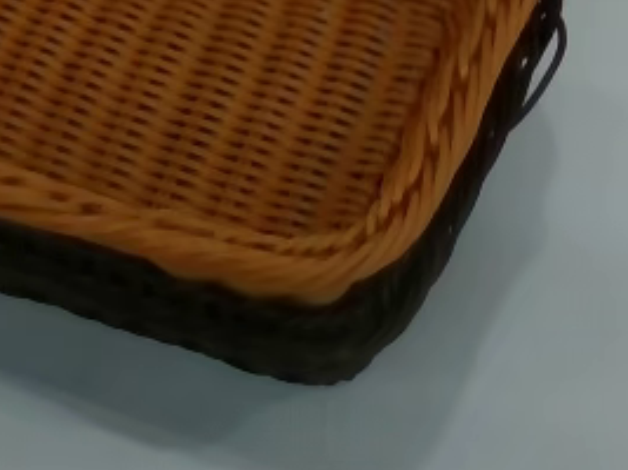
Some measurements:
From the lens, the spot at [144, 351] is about 0.539 meters away.
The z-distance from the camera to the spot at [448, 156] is 0.412 meters.
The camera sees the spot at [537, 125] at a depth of 0.590 meters.
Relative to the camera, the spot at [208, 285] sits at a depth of 0.440 meters.
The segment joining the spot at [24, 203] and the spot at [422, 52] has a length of 0.189 meters.
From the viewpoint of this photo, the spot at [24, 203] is 0.419 meters away.
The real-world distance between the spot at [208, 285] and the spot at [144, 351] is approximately 0.108 meters.
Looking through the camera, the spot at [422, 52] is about 0.548 meters away.
